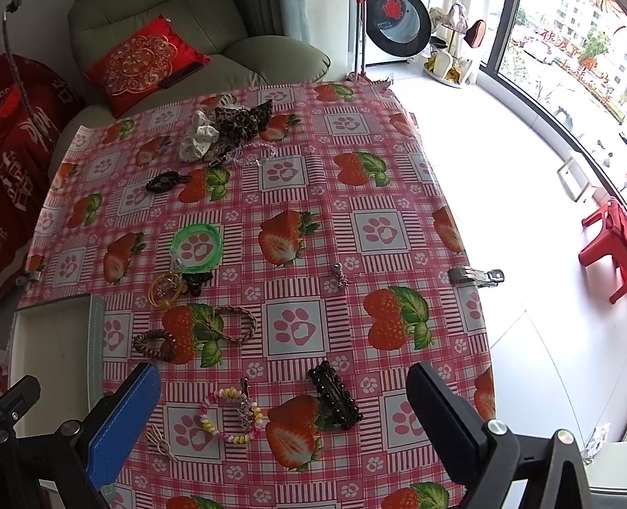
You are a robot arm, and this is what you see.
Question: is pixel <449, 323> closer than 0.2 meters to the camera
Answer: no

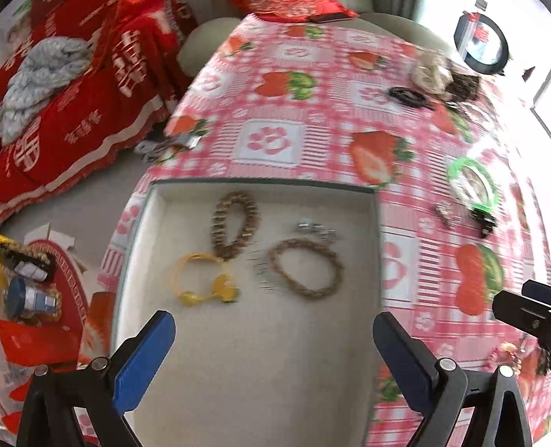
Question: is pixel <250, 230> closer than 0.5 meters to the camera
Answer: yes

